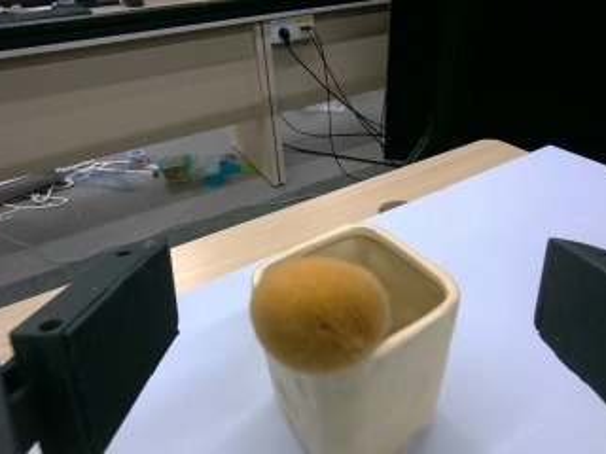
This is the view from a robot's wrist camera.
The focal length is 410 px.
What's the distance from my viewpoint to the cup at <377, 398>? approximately 0.6 ft
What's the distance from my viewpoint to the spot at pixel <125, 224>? approximately 5.3 ft
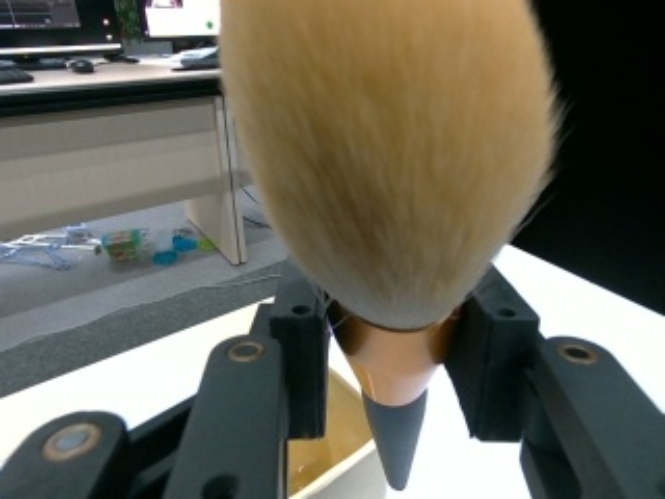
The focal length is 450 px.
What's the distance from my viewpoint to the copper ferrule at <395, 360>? approximately 0.3 ft
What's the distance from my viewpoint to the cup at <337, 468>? approximately 0.7 ft
